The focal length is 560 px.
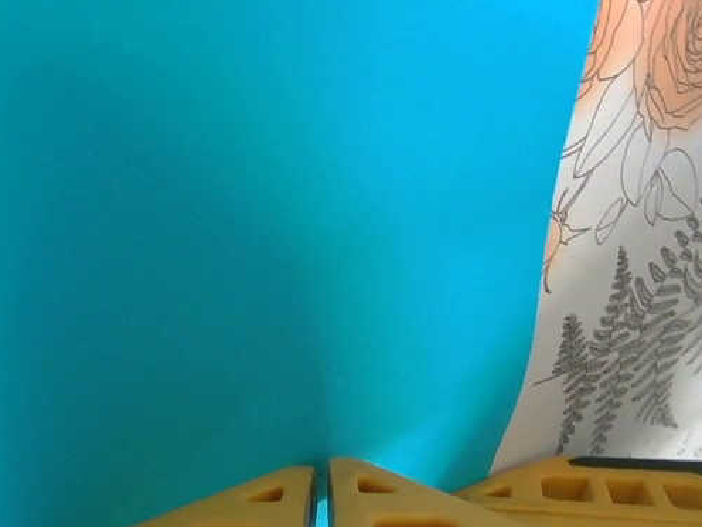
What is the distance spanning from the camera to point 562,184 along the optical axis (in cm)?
10.4

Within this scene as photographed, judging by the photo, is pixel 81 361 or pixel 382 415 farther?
pixel 382 415

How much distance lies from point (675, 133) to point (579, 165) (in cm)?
3.2

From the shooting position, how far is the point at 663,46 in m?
0.108

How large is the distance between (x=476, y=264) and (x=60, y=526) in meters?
0.073

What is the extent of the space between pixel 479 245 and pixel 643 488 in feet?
0.223

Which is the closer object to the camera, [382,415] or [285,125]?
[285,125]

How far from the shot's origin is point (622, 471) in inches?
4.95

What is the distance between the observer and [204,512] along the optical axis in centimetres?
7.1

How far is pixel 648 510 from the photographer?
11.0cm

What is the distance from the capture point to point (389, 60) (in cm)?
7.2

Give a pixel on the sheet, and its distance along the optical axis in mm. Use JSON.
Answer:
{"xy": [244, 224], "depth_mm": 67}

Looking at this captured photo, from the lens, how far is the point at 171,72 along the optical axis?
57mm

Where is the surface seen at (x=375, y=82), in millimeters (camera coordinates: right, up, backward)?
(3, 23, -72)

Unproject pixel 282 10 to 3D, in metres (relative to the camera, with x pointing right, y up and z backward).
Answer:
(-0.008, 0.028, -0.062)

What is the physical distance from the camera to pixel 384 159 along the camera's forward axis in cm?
7.7

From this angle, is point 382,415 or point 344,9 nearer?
point 344,9

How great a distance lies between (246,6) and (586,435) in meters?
0.137
